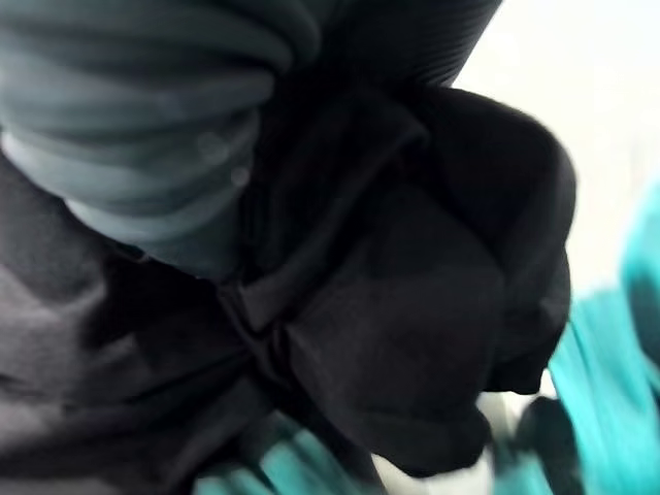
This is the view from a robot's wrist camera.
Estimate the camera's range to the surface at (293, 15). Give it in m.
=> Roughly 0.048 meters from the viewpoint.
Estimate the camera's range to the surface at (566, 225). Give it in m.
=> Roughly 0.079 meters from the viewpoint.
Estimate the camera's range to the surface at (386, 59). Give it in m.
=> Roughly 0.070 meters from the viewpoint.
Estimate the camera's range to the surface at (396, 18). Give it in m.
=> Roughly 0.065 meters from the viewpoint.
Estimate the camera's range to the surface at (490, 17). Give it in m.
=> Roughly 0.070 meters from the viewpoint.
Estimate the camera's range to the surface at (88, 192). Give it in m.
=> Roughly 0.055 meters from the viewpoint.
